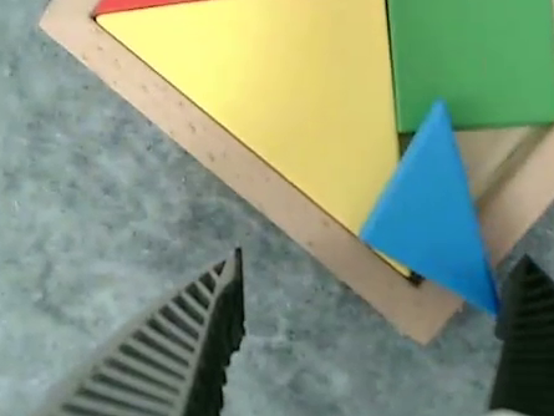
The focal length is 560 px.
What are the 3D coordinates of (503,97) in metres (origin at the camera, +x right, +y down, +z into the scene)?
(0.046, -0.022, 0.112)

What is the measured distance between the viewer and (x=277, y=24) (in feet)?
0.39

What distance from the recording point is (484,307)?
0.11 meters

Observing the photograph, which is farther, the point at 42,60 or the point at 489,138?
the point at 42,60

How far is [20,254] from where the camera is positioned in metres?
0.14

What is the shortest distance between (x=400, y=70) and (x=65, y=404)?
85mm

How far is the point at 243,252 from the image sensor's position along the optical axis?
0.13 meters

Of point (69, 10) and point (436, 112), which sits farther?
point (69, 10)

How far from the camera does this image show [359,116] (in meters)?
0.12

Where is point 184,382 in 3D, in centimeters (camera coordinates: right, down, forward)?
(-1.4, 2.6, 8.8)

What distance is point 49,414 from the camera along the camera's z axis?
0.269 feet

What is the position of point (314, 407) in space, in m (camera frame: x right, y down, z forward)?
(0.009, 0.046, 0.134)

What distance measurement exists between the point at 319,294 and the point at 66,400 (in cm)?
6.2

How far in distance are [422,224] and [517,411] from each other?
0.04 m

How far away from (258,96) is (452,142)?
0.138 ft

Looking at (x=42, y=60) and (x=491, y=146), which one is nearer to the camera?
(x=491, y=146)

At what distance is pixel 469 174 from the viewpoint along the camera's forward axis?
11.8 cm

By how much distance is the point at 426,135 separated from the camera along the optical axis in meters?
0.11

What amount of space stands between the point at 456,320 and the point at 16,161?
110 millimetres

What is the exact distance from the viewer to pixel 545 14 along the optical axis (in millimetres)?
109

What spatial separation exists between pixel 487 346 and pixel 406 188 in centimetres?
4.4
